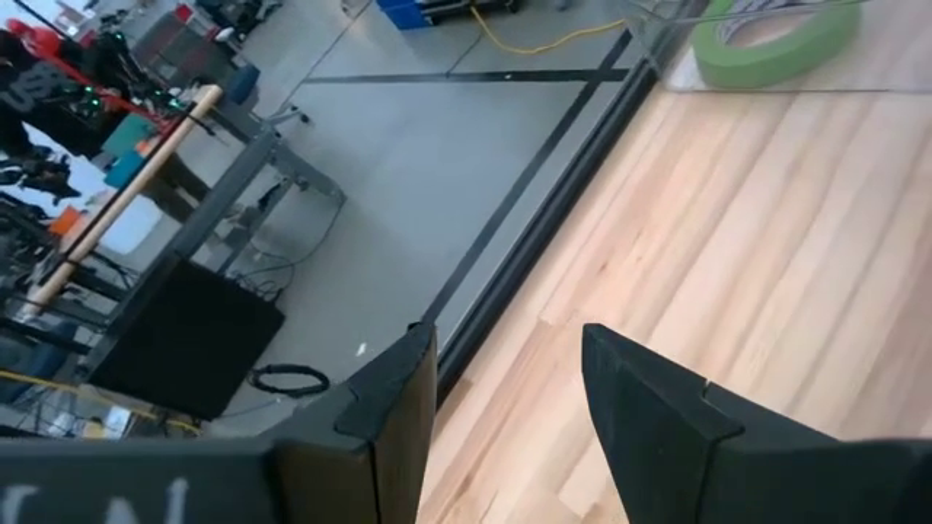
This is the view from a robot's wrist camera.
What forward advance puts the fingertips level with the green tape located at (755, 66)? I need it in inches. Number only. 12.6
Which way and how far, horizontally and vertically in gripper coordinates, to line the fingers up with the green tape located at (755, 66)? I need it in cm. right: 22.3, up: 7.9
